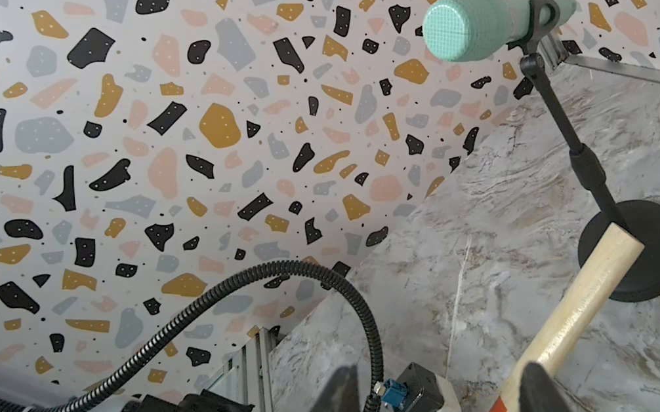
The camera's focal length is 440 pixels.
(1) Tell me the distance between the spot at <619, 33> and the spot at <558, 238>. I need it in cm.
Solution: ~34.3 centimetres
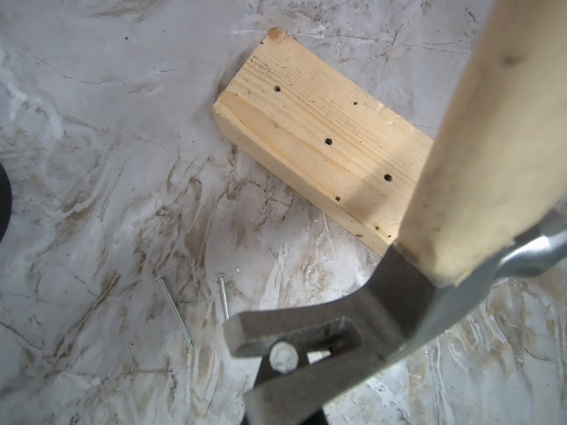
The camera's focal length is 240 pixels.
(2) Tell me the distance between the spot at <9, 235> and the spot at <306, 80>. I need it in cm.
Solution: ~26.8 centimetres
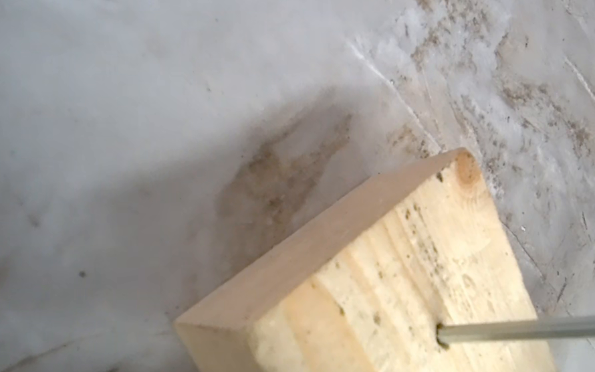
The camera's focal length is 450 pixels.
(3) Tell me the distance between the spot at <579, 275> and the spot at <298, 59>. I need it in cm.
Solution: ~17.6 centimetres
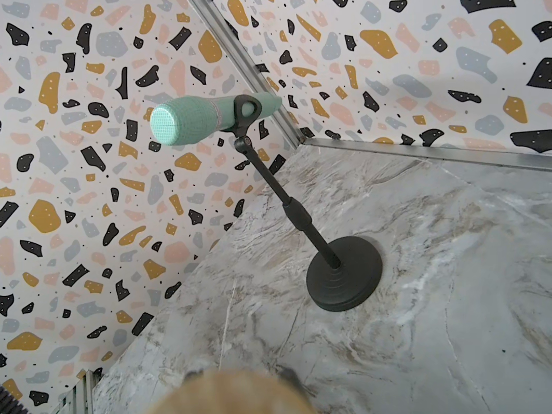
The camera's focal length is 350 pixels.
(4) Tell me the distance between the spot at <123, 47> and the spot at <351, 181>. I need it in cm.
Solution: ~53.8 centimetres
